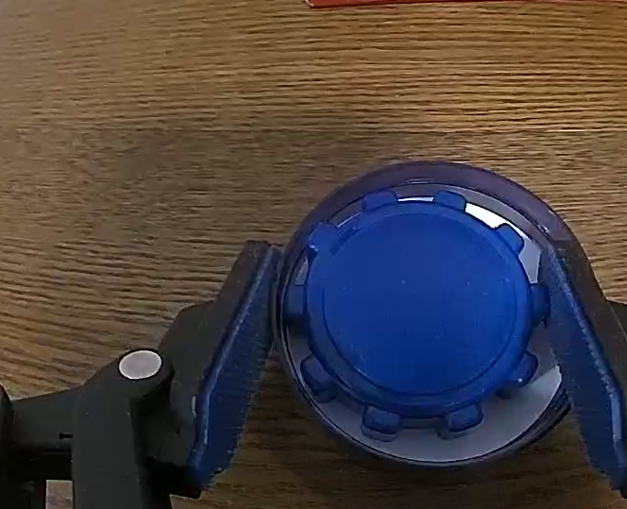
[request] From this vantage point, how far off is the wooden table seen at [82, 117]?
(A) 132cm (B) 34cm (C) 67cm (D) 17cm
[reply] D
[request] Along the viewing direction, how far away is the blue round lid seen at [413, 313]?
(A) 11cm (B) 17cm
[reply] A
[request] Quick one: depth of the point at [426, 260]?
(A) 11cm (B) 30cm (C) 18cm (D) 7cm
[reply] A
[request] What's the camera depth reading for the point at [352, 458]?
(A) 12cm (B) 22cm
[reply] A
